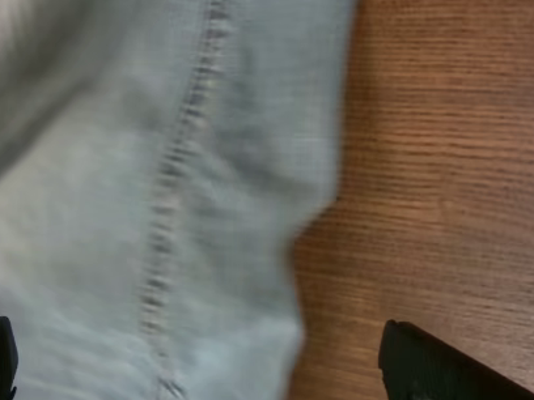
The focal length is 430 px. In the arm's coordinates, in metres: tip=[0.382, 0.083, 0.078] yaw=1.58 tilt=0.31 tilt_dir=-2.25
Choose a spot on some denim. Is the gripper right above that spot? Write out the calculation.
Denim: at (67, 122)
Going straight down, the gripper lands at: (258, 219)
Offset right in the picture ≈ -0.089 m
Offset up in the picture ≈ 0.038 m
Picture right, in the arm's axes = (cos(yaw), sin(yaw)) = (cos(1.58), sin(1.58)) = (-0.009, 1.000)
Picture up, in the arm's axes = (-sin(yaw), cos(yaw)) = (-1.000, -0.009)
Move = offset right * picture right + offset up * picture up = -0.089 * (-0.009, 1.000) + 0.038 * (-1.000, -0.009) = (-0.037, -0.089) m
Target = tip + move = (0.382, 0.083) + (-0.037, -0.089) = (0.345, -0.006) m
Length of the move = sqrt((-0.037)^2 + (-0.089)^2) = 0.096 m
Lined up (within 0.02 m)? 0.096 >= 0.02, so no
